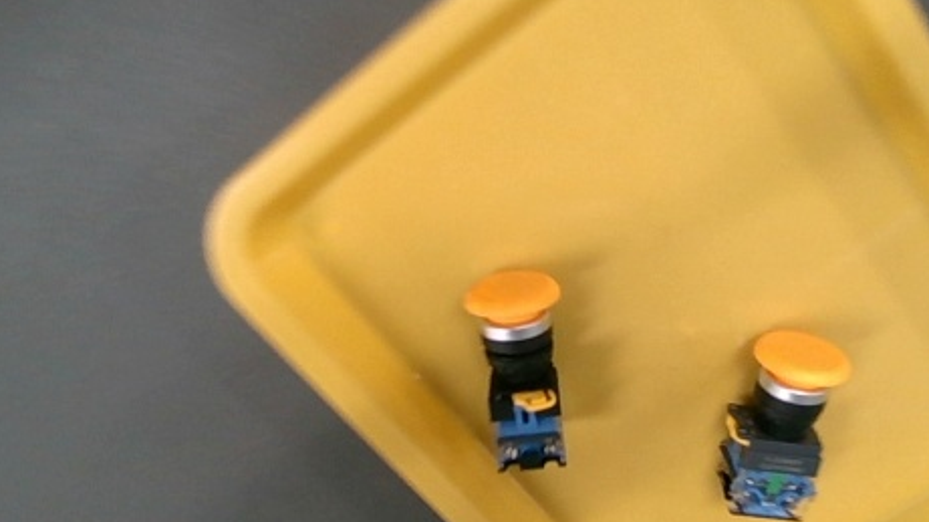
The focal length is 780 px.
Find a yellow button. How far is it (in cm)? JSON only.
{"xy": [801, 359], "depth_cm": 31.6}
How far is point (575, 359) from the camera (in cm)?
35.0
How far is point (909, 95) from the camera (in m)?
0.28
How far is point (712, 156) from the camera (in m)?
0.32
